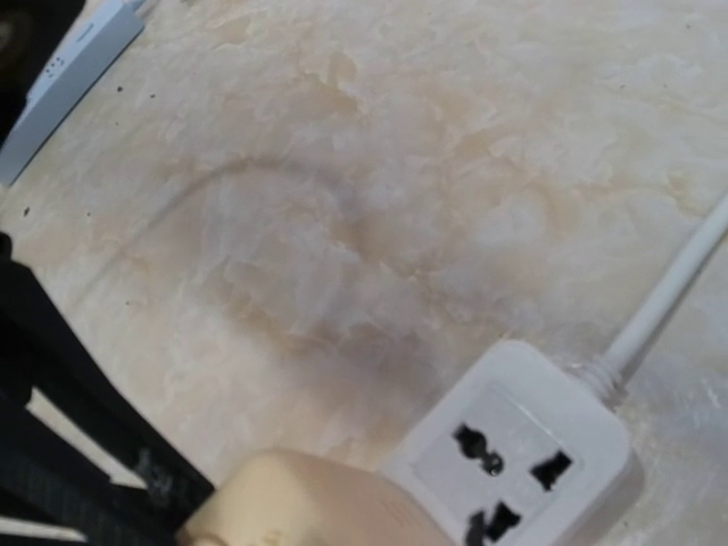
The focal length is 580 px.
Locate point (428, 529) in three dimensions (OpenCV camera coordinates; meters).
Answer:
(0.017, 0.063, 0.136)

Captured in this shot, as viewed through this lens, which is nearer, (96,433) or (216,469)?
(96,433)

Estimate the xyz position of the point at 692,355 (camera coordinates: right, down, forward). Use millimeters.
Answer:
(102, 25, 161)

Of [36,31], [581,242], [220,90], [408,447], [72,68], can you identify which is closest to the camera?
[36,31]

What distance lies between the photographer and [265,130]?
295 mm

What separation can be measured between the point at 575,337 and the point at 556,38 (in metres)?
0.136

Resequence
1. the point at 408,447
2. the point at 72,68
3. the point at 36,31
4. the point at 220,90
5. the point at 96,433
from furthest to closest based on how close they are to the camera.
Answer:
the point at 72,68 > the point at 220,90 > the point at 408,447 > the point at 96,433 > the point at 36,31

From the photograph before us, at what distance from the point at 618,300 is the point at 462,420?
68 millimetres

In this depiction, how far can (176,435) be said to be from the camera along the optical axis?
0.238 meters

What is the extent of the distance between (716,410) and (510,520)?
71 mm

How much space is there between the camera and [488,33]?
25.4cm

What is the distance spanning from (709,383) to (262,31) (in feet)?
1.006

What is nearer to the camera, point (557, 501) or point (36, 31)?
point (36, 31)

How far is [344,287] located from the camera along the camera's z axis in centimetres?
23.1

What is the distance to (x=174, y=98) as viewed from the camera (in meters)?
0.353

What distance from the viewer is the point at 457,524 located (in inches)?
5.66

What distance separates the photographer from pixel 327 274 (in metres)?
0.237

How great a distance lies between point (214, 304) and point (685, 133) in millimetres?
207

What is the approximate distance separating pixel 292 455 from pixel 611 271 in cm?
12.6

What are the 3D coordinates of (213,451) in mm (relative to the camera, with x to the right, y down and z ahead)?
(-59, 72, 226)

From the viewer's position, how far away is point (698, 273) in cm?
17.0

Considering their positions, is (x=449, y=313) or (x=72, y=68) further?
(x=72, y=68)

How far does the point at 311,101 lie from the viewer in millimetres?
289
